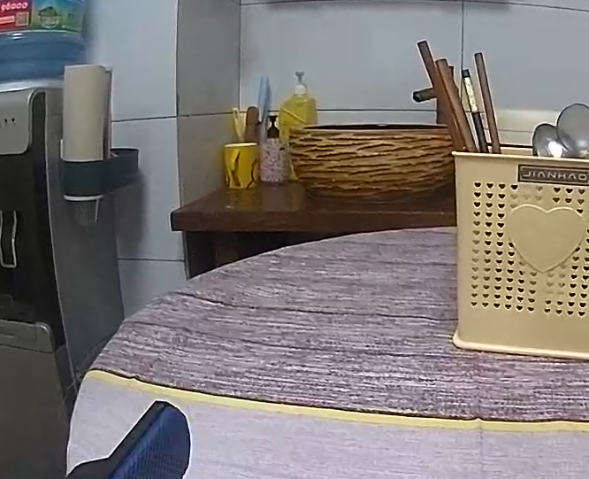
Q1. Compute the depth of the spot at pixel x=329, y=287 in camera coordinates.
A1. Roughly 56.9 cm from the viewpoint.

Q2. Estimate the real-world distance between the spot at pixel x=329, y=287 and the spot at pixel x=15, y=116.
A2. The distance is about 64.2 cm.

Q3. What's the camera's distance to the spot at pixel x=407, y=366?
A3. Maybe 38.9 cm.

